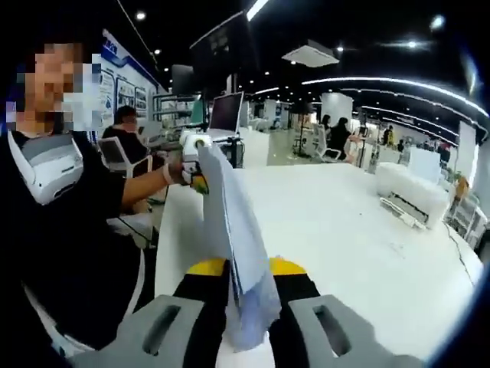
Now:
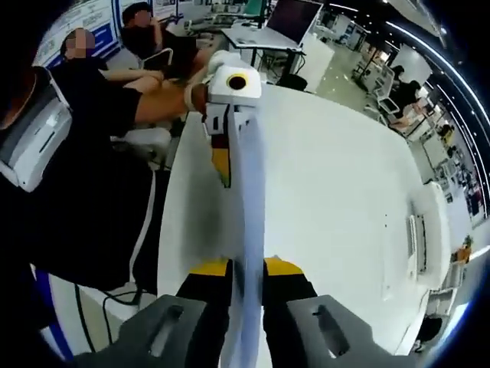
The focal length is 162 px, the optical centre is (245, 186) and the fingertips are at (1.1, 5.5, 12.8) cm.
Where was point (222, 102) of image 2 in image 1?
[192, 160]
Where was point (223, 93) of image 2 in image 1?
[192, 153]
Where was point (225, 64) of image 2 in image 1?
[190, 134]
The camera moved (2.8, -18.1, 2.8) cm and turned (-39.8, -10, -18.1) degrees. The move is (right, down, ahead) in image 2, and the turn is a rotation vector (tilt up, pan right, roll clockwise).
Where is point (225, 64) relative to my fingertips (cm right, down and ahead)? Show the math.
Same point in image 1: (190, 134)
Lens distortion: too large to triangulate
Depth by eye ≈ 17.3 cm
Right of the camera ≈ -2.7 cm
Down from the camera ≈ -16.6 cm
From the fingertips = (right, down, depth) − fingertips = (-2.7, -16.6, 17.3) − (1.1, 5.5, 12.8) = (-3.8, -22.1, 4.5) cm
Between the fingers? no
